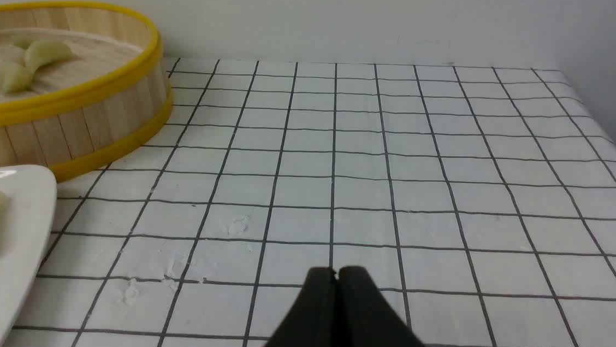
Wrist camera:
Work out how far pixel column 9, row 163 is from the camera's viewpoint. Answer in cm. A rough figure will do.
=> 36 centimeters
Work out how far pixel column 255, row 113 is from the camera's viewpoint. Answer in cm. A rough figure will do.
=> 49 centimeters
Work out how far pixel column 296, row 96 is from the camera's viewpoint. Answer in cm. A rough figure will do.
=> 52 centimeters
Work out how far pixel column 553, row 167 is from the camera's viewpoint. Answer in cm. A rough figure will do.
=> 40 centimeters
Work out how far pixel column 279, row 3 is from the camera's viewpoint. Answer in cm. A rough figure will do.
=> 56 centimeters
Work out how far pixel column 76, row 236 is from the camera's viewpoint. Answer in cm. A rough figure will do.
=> 34 centimeters
